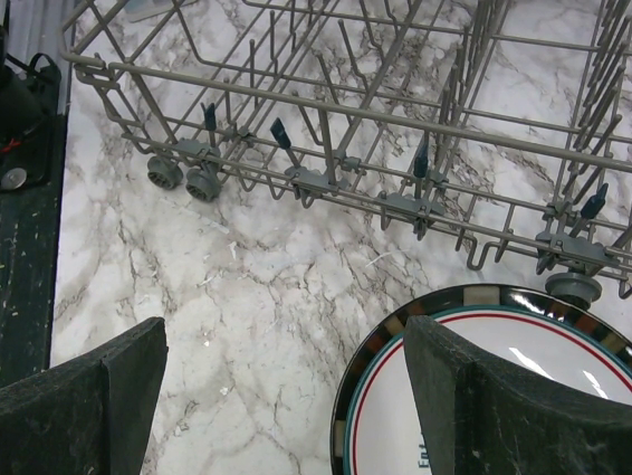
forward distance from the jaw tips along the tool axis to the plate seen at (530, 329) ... 8cm
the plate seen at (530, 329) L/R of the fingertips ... Right
